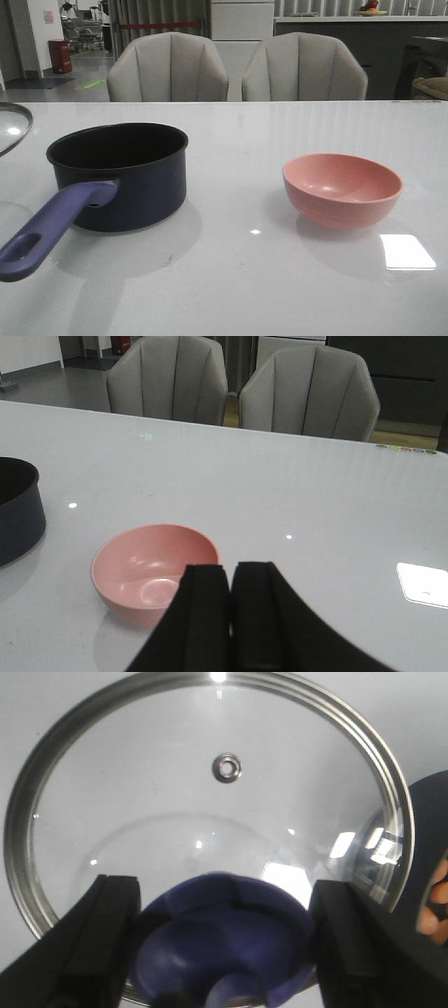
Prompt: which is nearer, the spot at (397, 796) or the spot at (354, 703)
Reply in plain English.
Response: Closer: the spot at (397, 796)

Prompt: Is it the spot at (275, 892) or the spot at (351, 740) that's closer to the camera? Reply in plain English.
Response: I'd say the spot at (275, 892).

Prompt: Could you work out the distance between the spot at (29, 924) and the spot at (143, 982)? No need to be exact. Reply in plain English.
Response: approx 11 cm

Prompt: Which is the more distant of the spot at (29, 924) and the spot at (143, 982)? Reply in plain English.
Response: The spot at (29, 924) is deeper.

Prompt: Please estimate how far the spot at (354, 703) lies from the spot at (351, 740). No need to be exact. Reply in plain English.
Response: Close to 9 cm.

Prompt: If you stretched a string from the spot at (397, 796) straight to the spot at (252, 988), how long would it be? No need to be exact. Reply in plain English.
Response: 13 cm

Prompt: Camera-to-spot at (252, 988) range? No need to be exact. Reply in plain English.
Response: 9 cm.

